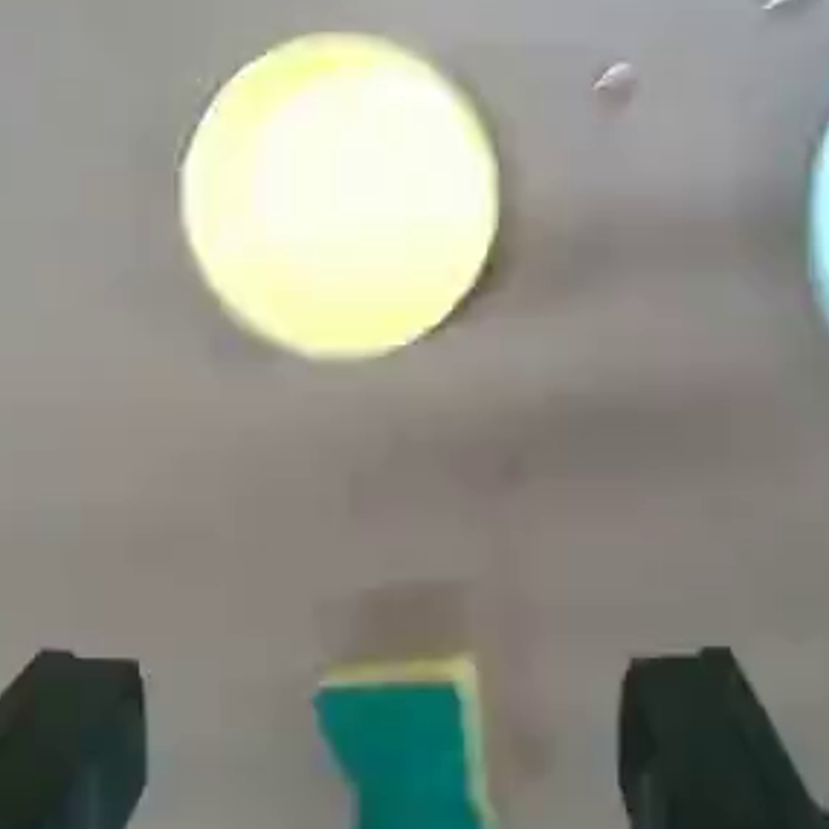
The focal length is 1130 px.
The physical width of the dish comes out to 0.122 m.
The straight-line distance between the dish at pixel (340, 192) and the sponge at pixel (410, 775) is 0.256 m.
